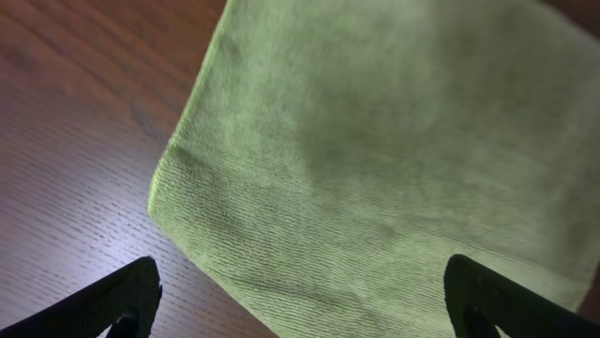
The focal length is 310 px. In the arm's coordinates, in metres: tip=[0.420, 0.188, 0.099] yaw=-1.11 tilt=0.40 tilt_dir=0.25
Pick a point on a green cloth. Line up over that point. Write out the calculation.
Green cloth: pixel (382, 148)
Going straight down, the gripper lands at: (283, 213)
Error right in the image ≈ 0.065 m
Error up in the image ≈ 0.044 m
Image right, in the arm's axes = (cos(yaw), sin(yaw)) = (cos(-1.11), sin(-1.11)) = (0.445, -0.896)
Image up, in the arm's axes = (-sin(yaw), cos(yaw)) = (0.896, 0.445)
Move = error right × image right + error up × image up = 0.065 × (0.445, -0.896) + 0.044 × (0.896, 0.445) = (0.068, -0.039) m
Goal = tip + move = (0.420, 0.188) + (0.068, -0.039) = (0.488, 0.149) m
Distance to move = √(0.068² + (-0.039)²) = 0.078 m
Lined up before moving (within 0.02 m)? 0.078 ≥ 0.02, so no
